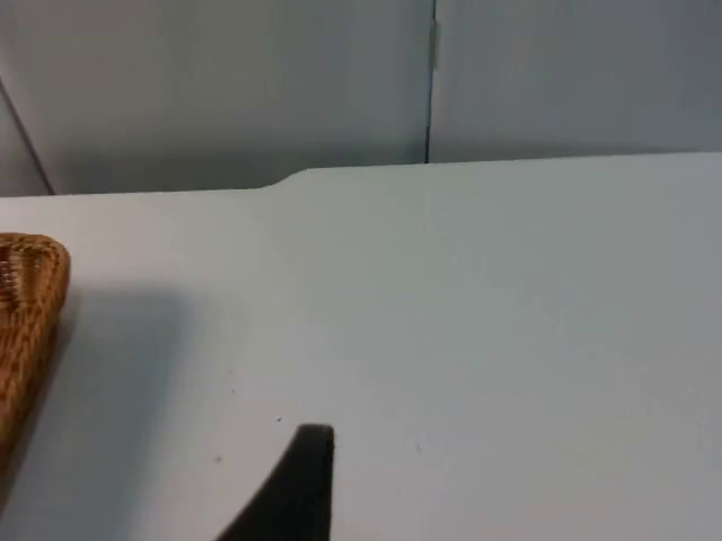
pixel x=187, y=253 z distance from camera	619 mm
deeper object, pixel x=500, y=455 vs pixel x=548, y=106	Pixel x=548, y=106
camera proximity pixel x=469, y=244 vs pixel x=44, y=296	Pixel x=44, y=296
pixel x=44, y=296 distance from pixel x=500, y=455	338 mm
